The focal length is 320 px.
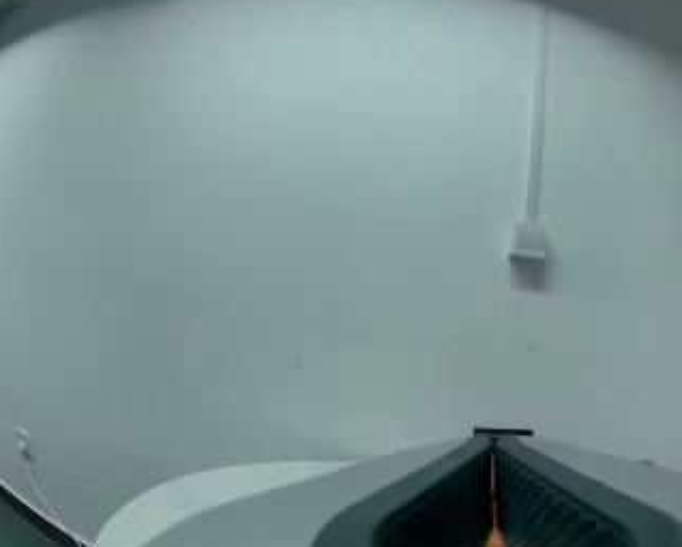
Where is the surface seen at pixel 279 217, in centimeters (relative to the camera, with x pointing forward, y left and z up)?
(86.4, 15.6, 13.9)

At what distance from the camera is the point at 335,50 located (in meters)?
0.88

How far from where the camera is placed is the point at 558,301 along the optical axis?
0.67 m

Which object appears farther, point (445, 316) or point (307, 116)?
point (307, 116)

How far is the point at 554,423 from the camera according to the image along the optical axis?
641 millimetres

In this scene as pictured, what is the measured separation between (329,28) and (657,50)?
111.8 cm

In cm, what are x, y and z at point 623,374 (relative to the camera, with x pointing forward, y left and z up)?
(60.0, -71.0, -27.8)

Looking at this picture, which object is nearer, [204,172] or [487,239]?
[487,239]

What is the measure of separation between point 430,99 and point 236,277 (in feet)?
2.23

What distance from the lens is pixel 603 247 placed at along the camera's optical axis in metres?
0.65

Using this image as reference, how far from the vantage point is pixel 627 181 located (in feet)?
2.09

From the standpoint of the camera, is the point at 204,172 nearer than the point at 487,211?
No

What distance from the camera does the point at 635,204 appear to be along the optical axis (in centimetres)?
62.6

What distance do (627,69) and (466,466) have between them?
1.24 meters

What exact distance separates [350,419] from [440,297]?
1.222ft

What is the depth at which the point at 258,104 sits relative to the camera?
920mm

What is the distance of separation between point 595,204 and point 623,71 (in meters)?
0.51

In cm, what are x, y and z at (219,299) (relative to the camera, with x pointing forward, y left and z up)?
(88.6, 31.4, -6.4)

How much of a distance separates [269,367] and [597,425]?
86.7cm

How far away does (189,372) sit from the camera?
0.89 m

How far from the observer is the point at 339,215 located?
2.707ft
